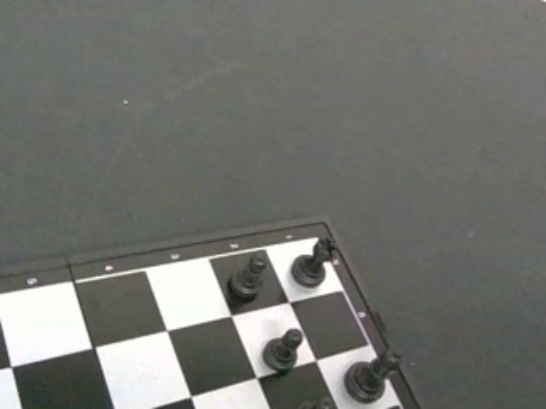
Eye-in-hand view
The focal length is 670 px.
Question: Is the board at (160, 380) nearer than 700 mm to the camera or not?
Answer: Yep.

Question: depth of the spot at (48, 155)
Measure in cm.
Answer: Roughly 34.5 cm.

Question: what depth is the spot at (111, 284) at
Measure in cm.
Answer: Roughly 29.6 cm.

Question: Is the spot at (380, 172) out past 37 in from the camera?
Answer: Nope.

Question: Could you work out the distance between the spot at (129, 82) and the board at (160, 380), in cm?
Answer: Roughly 19.1 cm.

